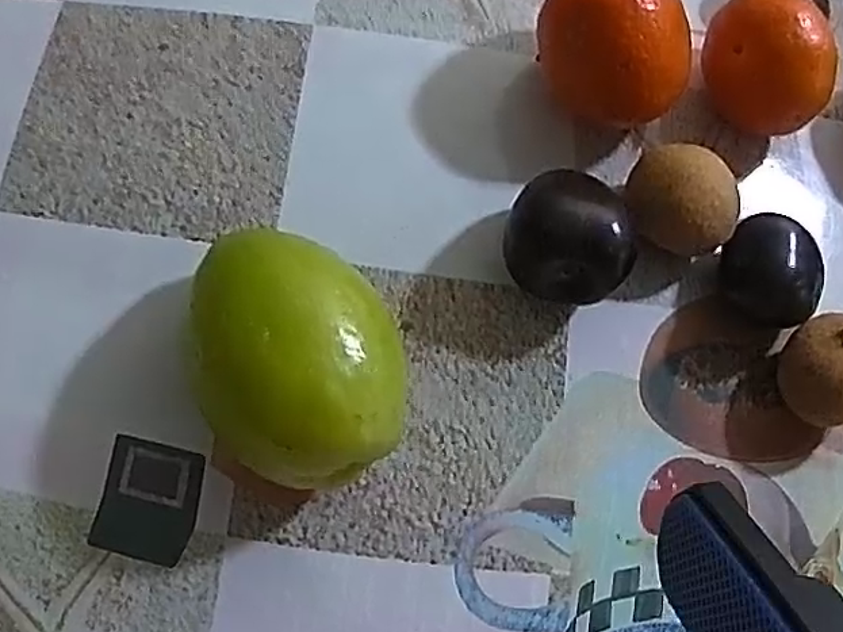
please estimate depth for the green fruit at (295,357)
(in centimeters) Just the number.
13.9

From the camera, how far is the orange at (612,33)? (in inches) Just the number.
6.5

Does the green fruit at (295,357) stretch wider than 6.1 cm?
no

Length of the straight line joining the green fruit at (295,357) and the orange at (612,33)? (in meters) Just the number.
0.096

